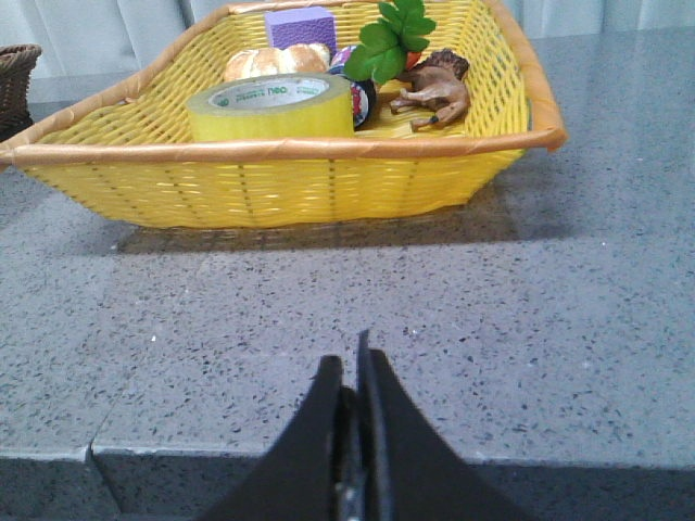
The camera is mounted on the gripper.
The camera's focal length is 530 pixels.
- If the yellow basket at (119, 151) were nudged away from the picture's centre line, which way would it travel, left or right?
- Left
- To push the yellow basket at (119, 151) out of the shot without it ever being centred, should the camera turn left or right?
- Right
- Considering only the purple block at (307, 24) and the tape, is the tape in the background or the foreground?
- The foreground
